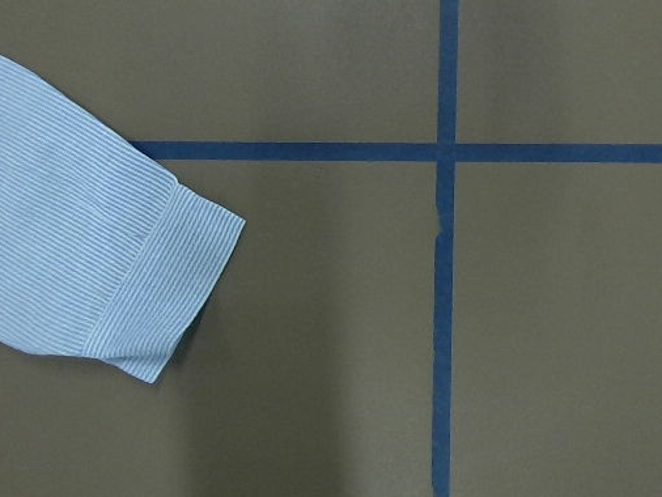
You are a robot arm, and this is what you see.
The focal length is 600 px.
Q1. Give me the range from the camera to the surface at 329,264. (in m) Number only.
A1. 0.334

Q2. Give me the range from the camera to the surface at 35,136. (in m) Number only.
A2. 0.341

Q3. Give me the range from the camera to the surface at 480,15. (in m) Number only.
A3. 0.320

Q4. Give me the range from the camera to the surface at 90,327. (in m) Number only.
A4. 0.339

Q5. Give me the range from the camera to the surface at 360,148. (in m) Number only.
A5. 0.330

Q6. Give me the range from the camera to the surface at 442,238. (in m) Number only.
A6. 0.327

